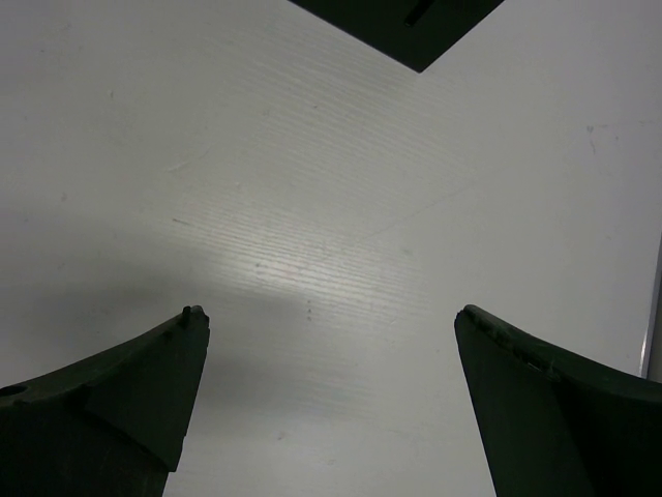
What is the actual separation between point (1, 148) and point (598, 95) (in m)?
0.433

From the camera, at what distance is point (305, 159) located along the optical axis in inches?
10.38

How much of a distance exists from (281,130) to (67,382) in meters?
0.208

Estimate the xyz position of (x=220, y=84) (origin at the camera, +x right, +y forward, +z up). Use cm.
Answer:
(-7.1, 24.9, 10.3)

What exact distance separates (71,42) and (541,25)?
341mm

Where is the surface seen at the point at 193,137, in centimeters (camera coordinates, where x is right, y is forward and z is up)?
(-8.5, 24.3, 6.8)

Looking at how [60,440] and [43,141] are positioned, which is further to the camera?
[43,141]

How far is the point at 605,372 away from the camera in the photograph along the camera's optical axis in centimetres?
8.4

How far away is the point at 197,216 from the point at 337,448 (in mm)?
173

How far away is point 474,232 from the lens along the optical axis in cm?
30.2

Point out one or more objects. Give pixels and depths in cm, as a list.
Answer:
- desk [310, 207]: 26.4 cm

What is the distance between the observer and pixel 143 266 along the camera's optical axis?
23.2cm

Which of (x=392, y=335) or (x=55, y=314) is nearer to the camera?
(x=55, y=314)

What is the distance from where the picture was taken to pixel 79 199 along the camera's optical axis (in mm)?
223

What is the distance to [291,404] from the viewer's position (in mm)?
255

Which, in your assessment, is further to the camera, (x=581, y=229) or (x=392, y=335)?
(x=581, y=229)

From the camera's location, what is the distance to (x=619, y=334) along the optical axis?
1.139ft

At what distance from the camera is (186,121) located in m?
0.242
